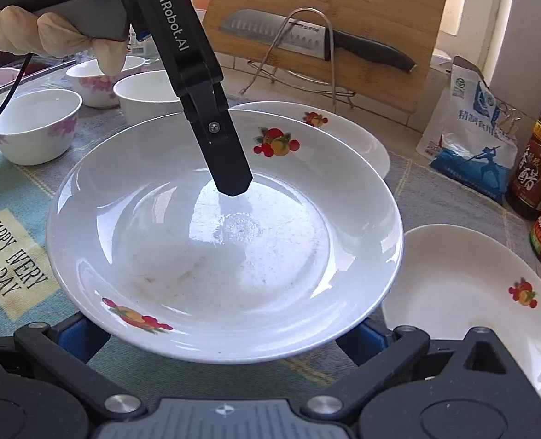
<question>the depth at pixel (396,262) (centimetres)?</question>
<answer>13.0 cm.</answer>
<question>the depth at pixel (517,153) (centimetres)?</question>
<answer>38.0 cm.</answer>
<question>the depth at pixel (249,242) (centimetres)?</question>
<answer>16.4 cm.</answer>
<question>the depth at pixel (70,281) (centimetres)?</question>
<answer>10.4 cm.</answer>
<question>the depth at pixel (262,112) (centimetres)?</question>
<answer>21.4 cm.</answer>
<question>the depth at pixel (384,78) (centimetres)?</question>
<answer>41.1 cm.</answer>
